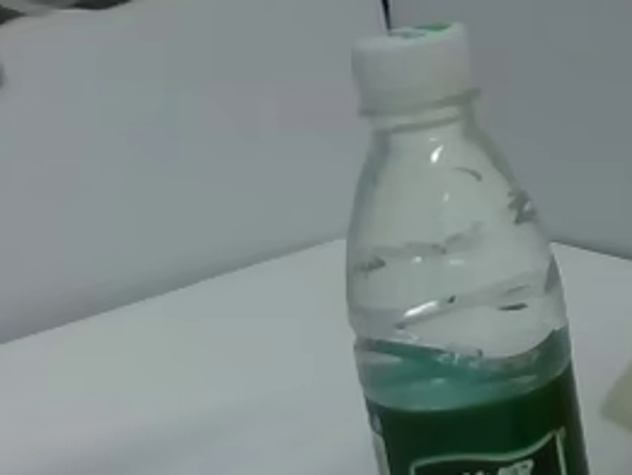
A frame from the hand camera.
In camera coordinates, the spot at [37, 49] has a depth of 826 mm.
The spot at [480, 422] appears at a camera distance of 387 mm.
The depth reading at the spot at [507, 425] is 388 mm.
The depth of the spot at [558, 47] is 767 mm.
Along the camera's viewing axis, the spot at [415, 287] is 386 mm out.
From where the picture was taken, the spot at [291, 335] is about 753 mm away.
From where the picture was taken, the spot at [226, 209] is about 890 mm away.
